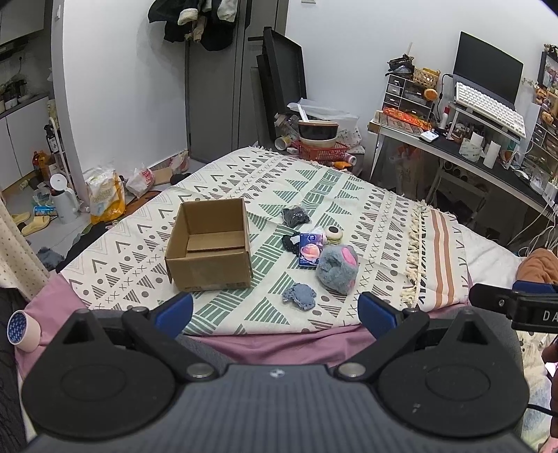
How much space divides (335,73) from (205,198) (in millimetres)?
956

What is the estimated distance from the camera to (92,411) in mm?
36

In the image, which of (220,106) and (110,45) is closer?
(110,45)

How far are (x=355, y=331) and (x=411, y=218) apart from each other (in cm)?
46.4

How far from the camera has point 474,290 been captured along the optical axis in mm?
155

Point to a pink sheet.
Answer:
(279, 343)

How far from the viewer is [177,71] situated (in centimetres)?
148.0

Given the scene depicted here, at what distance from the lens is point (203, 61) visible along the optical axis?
4.711 feet

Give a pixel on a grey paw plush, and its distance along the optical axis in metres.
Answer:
(337,268), 0.498 metres

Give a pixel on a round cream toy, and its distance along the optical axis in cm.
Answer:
[334, 232], 61.3 cm

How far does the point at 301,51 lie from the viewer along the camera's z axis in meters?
1.13

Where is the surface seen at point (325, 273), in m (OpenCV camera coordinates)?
(0.099, 0.084, 0.512)

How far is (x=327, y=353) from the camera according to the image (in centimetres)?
40.7

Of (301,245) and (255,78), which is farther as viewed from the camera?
(255,78)

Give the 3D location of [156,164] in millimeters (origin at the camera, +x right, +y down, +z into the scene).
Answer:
(-867, -487, 1690)

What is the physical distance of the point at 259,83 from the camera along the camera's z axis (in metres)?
1.01

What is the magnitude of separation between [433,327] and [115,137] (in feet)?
5.66

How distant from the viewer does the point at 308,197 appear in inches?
30.91

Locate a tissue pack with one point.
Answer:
(309, 249)

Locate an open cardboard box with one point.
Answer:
(209, 254)

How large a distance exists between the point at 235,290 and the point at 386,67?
118.1cm

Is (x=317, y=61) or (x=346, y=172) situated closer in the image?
(x=346, y=172)

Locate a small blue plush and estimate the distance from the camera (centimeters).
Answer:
[299,296], 47.9 centimeters
